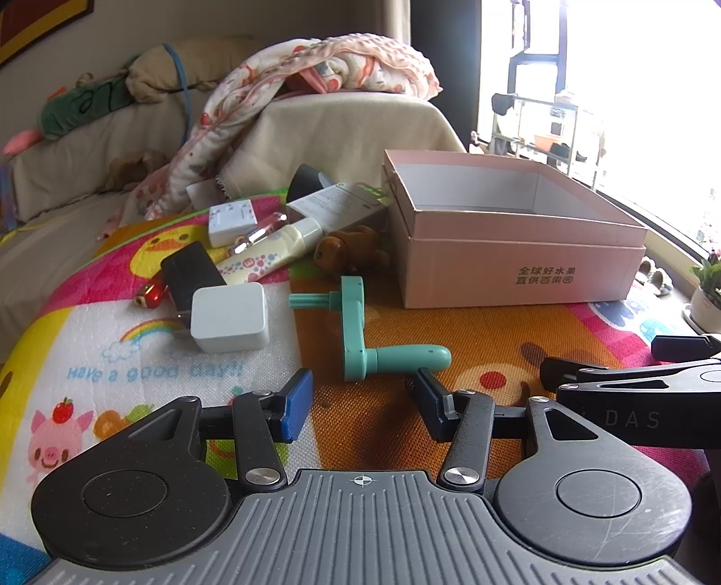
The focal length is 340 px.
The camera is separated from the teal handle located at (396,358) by seventeen centimetres.
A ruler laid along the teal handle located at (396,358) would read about four centimetres.
